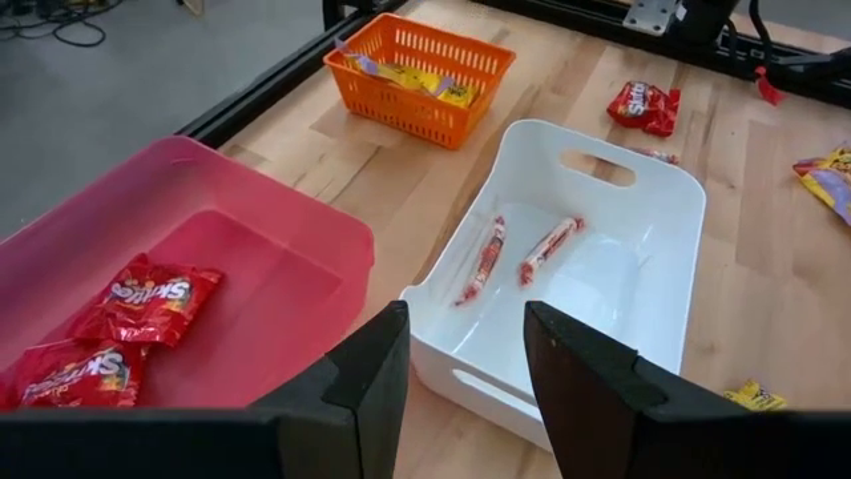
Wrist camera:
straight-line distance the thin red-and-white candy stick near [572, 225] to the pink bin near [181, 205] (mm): 311
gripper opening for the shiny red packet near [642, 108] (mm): 66
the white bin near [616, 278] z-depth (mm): 327
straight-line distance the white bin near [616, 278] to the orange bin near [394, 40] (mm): 334
